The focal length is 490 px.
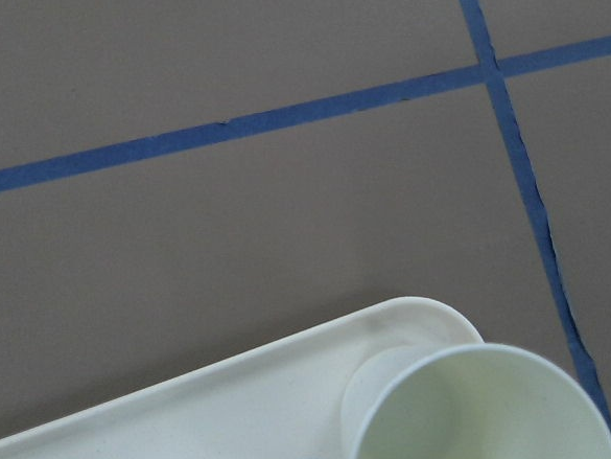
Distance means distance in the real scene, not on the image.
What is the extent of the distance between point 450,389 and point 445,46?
0.163 m

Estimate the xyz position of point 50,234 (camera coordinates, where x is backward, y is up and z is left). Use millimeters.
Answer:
(-212, -2, 111)

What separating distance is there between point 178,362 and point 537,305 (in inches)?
6.55

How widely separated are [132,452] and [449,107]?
8.30 inches

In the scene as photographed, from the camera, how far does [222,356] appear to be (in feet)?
0.697

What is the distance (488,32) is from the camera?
0.242m

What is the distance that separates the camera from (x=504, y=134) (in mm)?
236

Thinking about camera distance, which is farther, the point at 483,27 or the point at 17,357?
the point at 483,27

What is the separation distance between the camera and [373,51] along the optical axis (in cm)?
23.5

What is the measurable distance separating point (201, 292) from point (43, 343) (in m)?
0.069

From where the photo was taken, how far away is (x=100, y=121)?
8.68 inches

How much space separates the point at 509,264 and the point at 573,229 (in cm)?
3.8

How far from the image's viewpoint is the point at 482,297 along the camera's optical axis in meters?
0.225

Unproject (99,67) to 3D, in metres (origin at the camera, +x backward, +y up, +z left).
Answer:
(-0.223, 0.074, 0.094)

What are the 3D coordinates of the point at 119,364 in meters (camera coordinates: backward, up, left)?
(-0.208, -0.057, 0.079)

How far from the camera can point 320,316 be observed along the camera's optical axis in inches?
8.58

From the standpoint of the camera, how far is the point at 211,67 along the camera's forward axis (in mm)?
228

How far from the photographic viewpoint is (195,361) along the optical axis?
0.692ft

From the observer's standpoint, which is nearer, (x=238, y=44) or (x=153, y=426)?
(x=153, y=426)

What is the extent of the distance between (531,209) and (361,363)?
0.360ft

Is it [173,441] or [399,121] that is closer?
[173,441]
